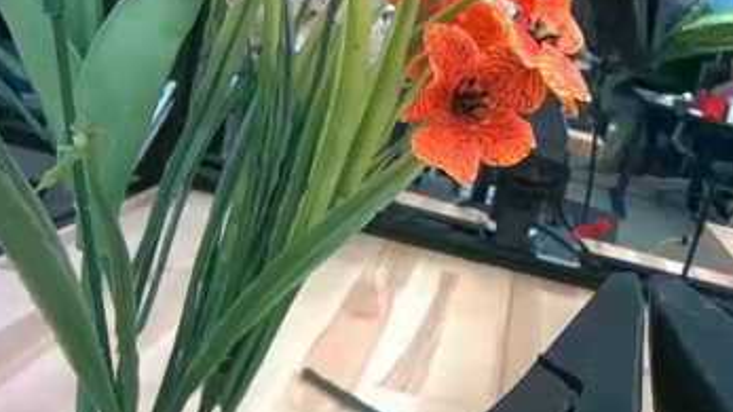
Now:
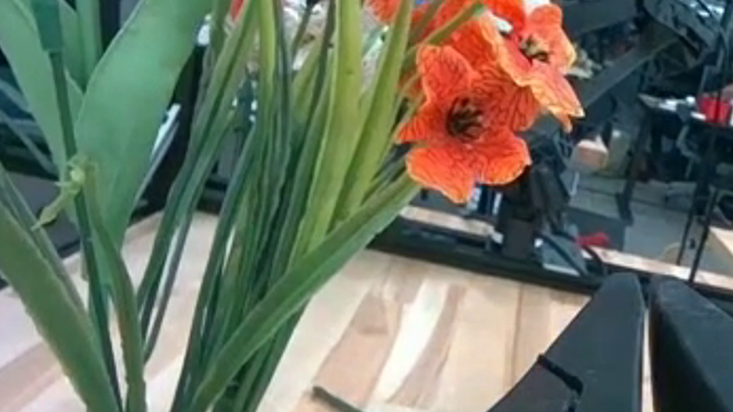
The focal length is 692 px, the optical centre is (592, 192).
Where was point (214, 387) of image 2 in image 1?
[206, 363]
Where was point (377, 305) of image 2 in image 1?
[368, 288]
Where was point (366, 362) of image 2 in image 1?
[356, 345]
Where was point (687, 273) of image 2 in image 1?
[680, 268]
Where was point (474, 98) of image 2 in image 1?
[480, 78]
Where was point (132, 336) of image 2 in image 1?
[125, 309]
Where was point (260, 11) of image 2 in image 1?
out of view
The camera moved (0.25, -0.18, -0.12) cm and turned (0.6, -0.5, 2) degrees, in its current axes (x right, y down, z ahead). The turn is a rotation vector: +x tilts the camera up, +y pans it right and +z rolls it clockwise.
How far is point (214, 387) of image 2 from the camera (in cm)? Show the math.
Match in image 1: (206, 363)
Lens distortion: small
Without the rotation = (206, 363) rotated by (-0.6, 0.5, -2) degrees = (219, 383)
Disparity in x = 219 − 214 = 5 px, too small to triangulate
Estimated depth ≈ 17.5 cm
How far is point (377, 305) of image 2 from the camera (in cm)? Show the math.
Match in image 1: (368, 288)
Lens distortion: small
Without the rotation = (368, 288) rotated by (-0.6, 0.5, -2) degrees = (378, 303)
Disparity in y = 303 − 305 = -2 px, too small to triangulate
Estimated depth ≈ 61.2 cm
